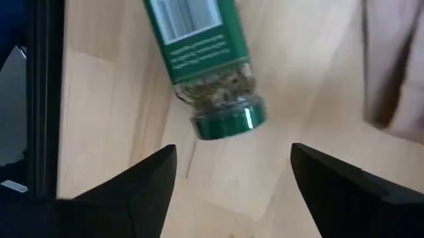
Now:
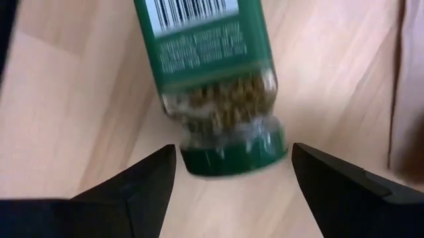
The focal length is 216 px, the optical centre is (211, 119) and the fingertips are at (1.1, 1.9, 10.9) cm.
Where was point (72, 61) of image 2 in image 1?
[109, 65]
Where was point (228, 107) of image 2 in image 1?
[221, 90]
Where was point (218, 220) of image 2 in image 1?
[237, 171]
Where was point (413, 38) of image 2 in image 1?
[376, 14]
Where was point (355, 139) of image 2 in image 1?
[337, 98]
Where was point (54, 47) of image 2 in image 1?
[96, 57]
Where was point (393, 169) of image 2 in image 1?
[370, 119]
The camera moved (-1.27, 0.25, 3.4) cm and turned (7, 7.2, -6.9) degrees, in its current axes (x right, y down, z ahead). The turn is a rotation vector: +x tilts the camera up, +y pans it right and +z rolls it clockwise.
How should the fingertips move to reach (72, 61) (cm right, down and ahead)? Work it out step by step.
In image 1: (109, 65)
Lens distortion: small
Corrected for the turn = (109, 65) rotated by (-7, -7.2, 6.9) degrees = (83, 76)
Disparity in y = 76 - 61 = 15 px
Pixels from centre = 76 - 119 = -43 px
Depth = (focal length * move down - pixels from centre * move ahead) / disparity = (216 * 0.25 - (-43) * 3.4) / 15 = (54 - (-146.2)) / 15 = 200.2 / 15 = 13.3 cm
Right of the camera = (x - centre x) * depth / focal length = (72 - 211) * 13.3 / 216 = -8.6 cm
Down from the camera = (y - centre y) * depth / focal length = (61 - 119) * 13.3 / 216 = -3.6 cm
Offset = (right, down, depth) - fingertips = (-8.6, -3.6, 13.3) - (1.1, 1.9, 10.9) = (-9.7, -5.5, 2.4) cm
Between the fingers? no
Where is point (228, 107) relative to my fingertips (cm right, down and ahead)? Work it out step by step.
In image 1: (221, 90)
Lens distortion: small
Corrected for the turn = (221, 90) rotated by (-7, -7.2, 6.9) degrees = (196, 116)
Disparity in x = 196 - 228 = -32 px
Pixels from centre = 196 - 211 = -15 px
Depth = (focal length * move right - pixels from centre * move ahead) / disparity = (216 * (-1.27) - (-15) * 3.4) / (-32) = (-274.32 - (-51)) / (-32) = -223.32 / (-32) = 7.0 cm
Right of the camera = (x - centre x) * depth / focal length = (228 - 211) * 7.0 / 216 = 0.6 cm
Down from the camera = (y - centre y) * depth / focal length = (107 - 119) * 7.0 / 216 = -0.4 cm
Offset = (right, down, depth) - fingertips = (0.6, -0.4, 7.0) - (1.1, 1.9, 10.9) = (-0.5, -2.3, -3.9) cm
Between the fingers? no
